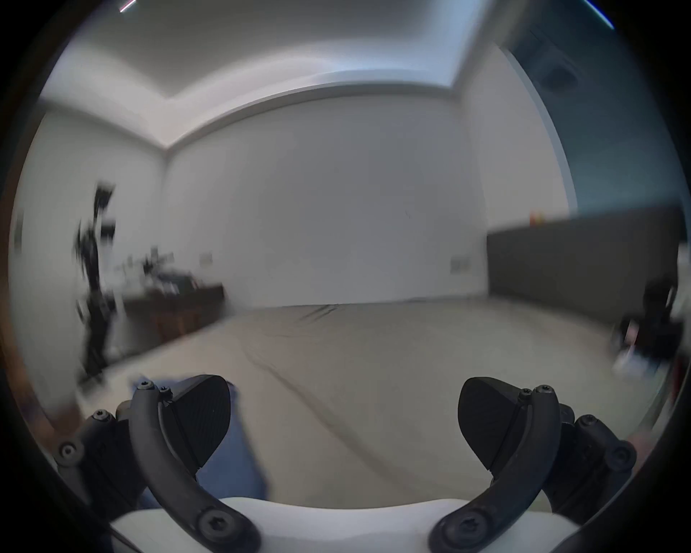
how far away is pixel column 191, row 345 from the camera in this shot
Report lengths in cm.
78.3 cm.
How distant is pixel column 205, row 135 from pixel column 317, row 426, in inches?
101.2 in.
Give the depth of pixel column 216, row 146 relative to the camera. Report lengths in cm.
148.7 cm.
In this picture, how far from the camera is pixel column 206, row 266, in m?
1.589 m.
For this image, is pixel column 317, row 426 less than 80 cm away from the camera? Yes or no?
Yes.
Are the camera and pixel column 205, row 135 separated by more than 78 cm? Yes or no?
Yes.
